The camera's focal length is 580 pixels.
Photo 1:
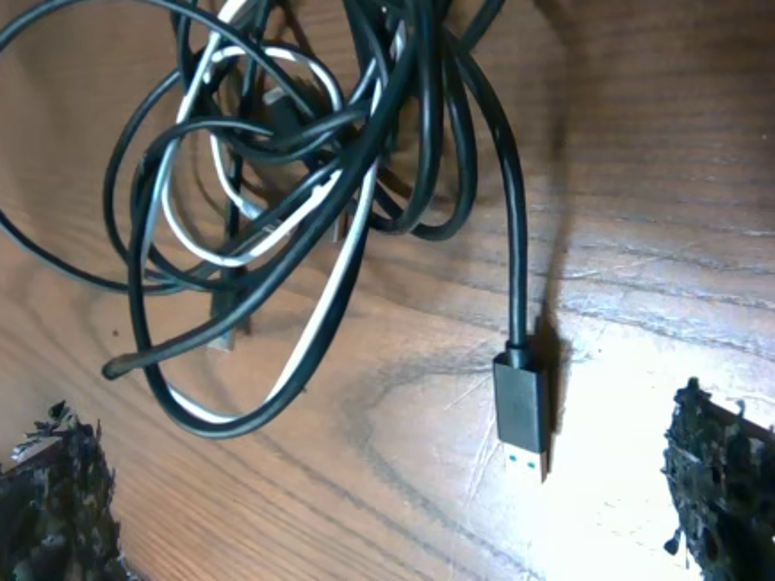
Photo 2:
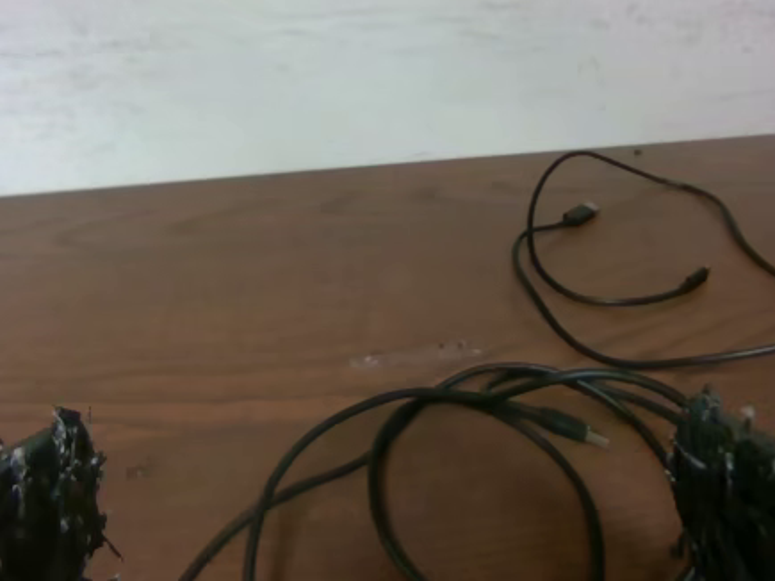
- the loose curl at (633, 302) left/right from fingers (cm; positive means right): +17.6
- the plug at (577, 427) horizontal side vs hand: right
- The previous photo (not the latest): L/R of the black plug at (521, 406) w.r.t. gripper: right
